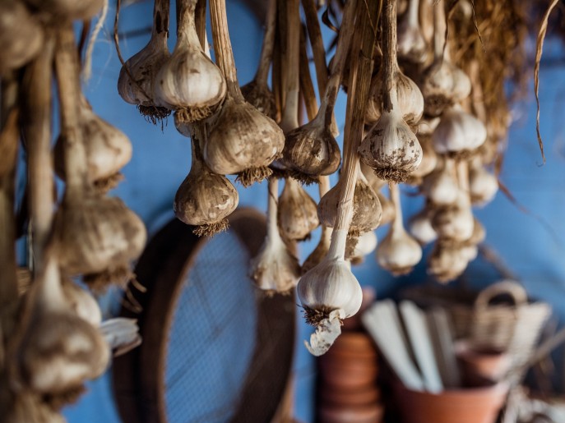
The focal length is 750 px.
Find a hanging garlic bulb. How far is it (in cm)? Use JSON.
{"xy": [83, 210], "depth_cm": 42.2}
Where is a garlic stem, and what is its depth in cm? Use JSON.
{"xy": [39, 147], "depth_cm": 41.7}
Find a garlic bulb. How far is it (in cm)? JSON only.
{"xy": [58, 342], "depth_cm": 39.9}
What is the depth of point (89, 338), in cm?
41.1
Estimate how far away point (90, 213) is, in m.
0.42
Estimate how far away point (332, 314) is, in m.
0.56
